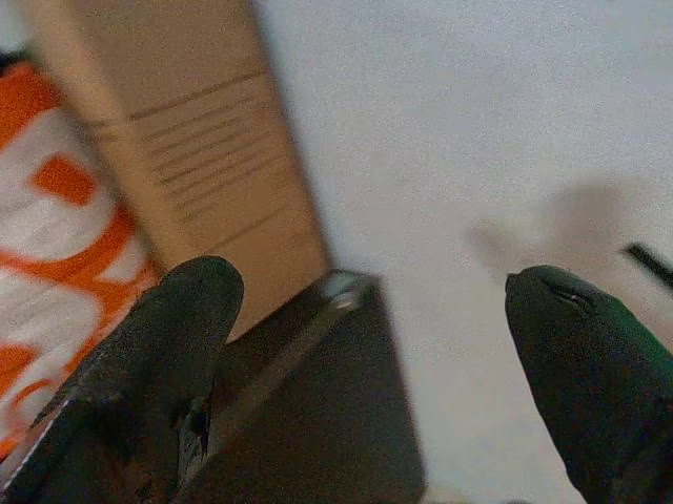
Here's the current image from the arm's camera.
Query: Identify the one closer to the camera: the surface at (x=595, y=467) or the surface at (x=276, y=37).
Result: the surface at (x=595, y=467)
Query: What's the length of the vector from the surface at (x=276, y=37) to the surface at (x=229, y=55)?
Result: 5.5 cm
Query: Distance from camera: which is greater, the surface at (x=170, y=300) or the surface at (x=513, y=19)?
Result: the surface at (x=513, y=19)
